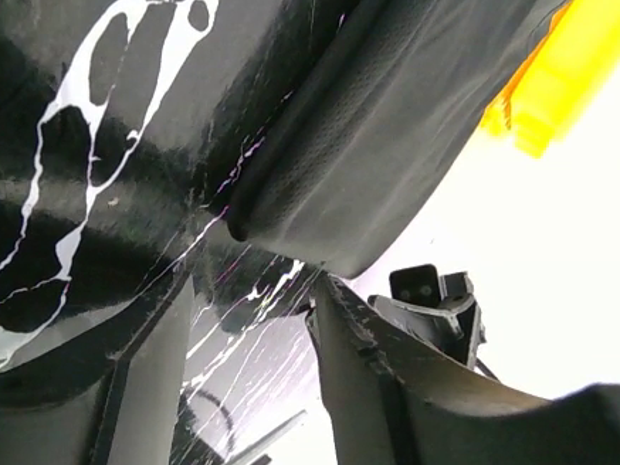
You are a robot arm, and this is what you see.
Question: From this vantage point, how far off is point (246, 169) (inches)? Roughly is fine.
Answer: 6 in.

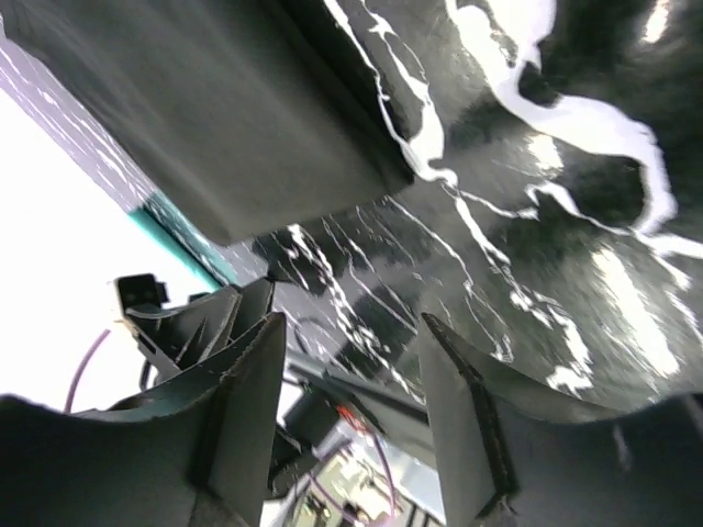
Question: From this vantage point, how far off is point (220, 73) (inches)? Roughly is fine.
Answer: 6 in.

